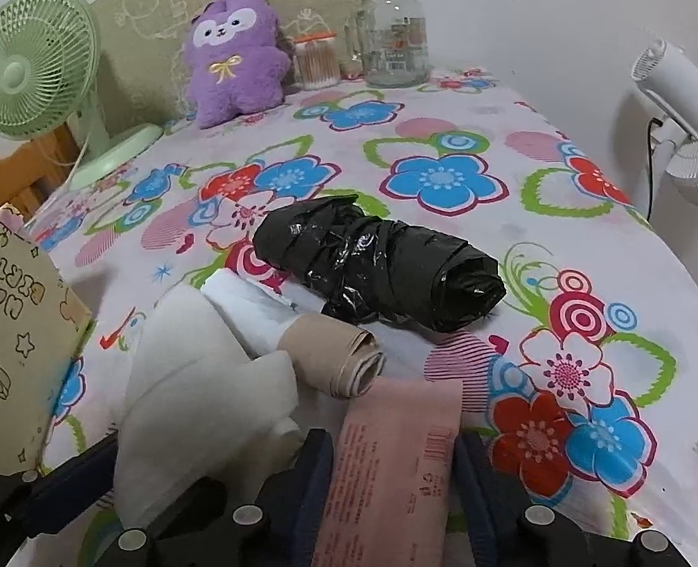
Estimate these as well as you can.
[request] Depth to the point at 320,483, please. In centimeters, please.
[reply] 9.5 cm
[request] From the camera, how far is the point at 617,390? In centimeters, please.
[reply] 11.8 cm
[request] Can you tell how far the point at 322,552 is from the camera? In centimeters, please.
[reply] 9.5 cm
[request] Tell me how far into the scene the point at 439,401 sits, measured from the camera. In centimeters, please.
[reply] 12.5 cm
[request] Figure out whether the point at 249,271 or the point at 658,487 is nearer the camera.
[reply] the point at 658,487
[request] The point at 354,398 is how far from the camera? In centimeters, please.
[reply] 13.2 cm
